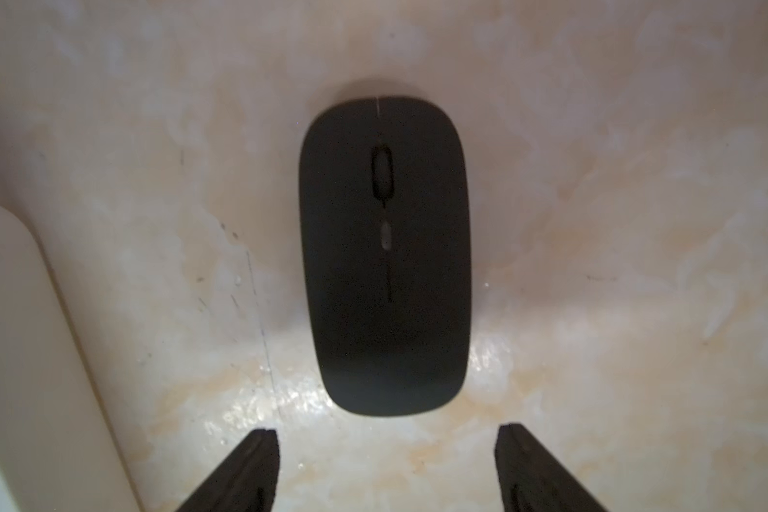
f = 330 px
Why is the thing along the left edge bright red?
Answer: It isn't red; it's whitish.
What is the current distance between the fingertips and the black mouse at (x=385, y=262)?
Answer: 55 mm
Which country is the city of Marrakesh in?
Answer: Marrakesh is in Morocco.
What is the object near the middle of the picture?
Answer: It is a computer mouse with a scroll wheel.
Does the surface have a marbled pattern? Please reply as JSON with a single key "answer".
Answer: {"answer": "yes"}
